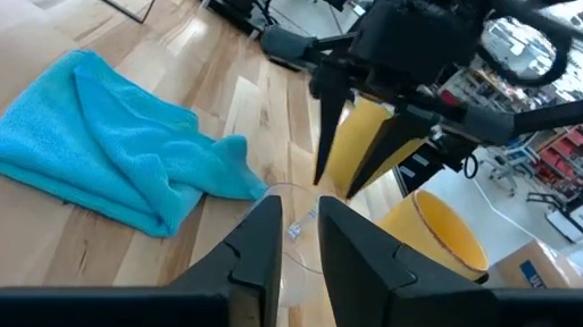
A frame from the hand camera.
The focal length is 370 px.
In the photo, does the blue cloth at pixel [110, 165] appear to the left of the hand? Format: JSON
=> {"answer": true}
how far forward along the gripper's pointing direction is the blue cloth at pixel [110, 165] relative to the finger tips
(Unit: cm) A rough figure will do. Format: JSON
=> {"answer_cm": 15}
